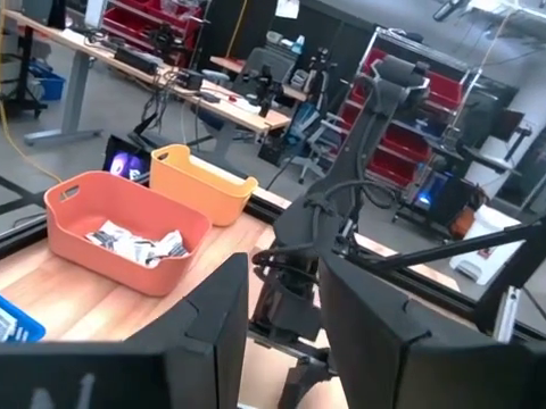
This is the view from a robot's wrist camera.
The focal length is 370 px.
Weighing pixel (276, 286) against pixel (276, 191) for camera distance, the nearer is pixel (276, 286).
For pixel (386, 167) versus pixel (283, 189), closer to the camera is pixel (283, 189).
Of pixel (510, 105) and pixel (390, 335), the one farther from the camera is pixel (510, 105).
